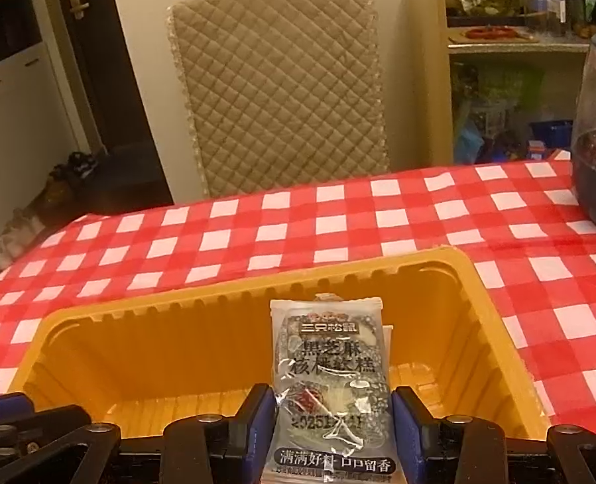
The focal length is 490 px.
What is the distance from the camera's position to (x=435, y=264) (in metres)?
0.275

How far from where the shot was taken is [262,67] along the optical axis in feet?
3.304

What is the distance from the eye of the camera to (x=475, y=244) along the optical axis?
37.9 cm

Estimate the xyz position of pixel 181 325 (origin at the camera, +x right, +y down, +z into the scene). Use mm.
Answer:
(-71, 50, 291)

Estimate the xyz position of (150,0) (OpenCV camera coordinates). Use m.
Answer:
(-0.394, -0.634, 1.151)

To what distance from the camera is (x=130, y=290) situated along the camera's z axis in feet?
1.378

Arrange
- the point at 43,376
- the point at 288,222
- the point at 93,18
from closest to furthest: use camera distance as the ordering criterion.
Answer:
the point at 43,376 < the point at 288,222 < the point at 93,18

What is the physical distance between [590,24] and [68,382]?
44.64 inches

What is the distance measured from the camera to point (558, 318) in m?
0.298

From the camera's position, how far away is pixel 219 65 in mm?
1002

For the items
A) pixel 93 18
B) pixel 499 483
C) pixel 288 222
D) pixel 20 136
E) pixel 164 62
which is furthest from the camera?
pixel 93 18

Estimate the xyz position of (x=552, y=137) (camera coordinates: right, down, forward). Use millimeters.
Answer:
(596, -257, 1045)

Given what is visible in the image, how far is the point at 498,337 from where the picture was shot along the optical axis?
0.710ft

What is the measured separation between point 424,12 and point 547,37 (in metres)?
0.248

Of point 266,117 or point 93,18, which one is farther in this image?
point 93,18

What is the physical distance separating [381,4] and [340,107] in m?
0.326

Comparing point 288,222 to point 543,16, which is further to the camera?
point 543,16

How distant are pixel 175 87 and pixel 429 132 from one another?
687 millimetres

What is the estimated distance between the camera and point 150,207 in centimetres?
236.5

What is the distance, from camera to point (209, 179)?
112.2 centimetres

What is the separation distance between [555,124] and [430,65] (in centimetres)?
40.3

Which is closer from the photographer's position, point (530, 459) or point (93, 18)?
point (530, 459)

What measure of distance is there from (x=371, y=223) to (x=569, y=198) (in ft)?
0.631
